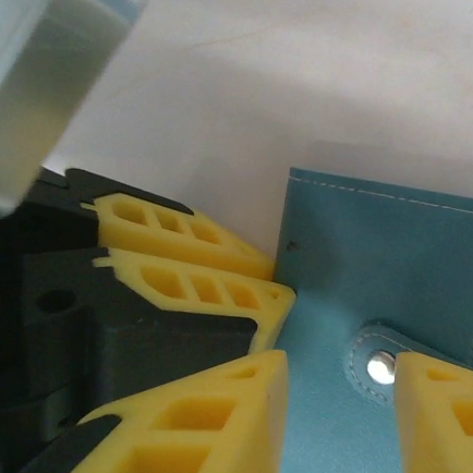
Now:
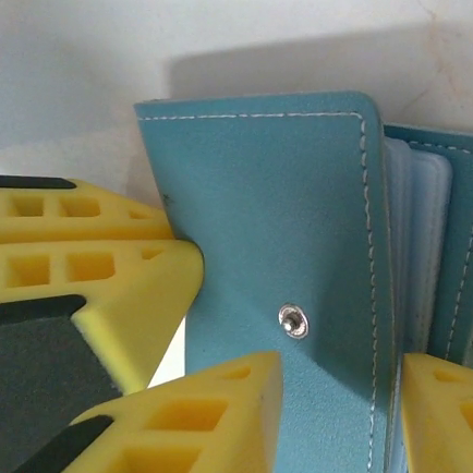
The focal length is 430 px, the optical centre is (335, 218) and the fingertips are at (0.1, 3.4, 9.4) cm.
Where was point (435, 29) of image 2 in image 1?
out of view
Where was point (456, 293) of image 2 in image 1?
out of view
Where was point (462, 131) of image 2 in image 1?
out of view
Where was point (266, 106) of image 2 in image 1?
[423, 196]
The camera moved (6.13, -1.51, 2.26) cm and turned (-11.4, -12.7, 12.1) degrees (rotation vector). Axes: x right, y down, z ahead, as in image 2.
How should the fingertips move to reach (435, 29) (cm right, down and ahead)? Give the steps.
Same point in image 1: out of view, so can't triangulate
Estimated depth ≈ 7.8 cm
Right of the camera = (x - centre x) * depth / focal length = (435 - 335) * 7.8 / 430 = 1.8 cm
Down from the camera = (y - centre y) * depth / focal length = (29 - 218) * 7.8 / 430 = -3.4 cm
From the fingertips = (right, down, depth) - fingertips = (1.8, -3.4, 7.8) - (0.1, 3.4, 9.4) = (1.7, -6.8, -1.6) cm
If I closed now, would that point be between the fingertips? no
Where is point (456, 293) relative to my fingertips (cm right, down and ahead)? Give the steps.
Same point in image 1: out of view, so can't triangulate
Estimated depth ≈ 8.5 cm
Right of the camera = (x - centre x) * depth / focal length = (456 - 335) * 8.5 / 430 = 2.4 cm
Down from the camera = (y - centre y) * depth / focal length = (293 - 218) * 8.5 / 430 = 1.5 cm
From the fingertips = (right, down, depth) - fingertips = (2.4, 1.5, 8.5) - (0.1, 3.4, 9.4) = (2.3, -1.9, -0.9) cm
If I closed now, would that point be between the fingertips? no
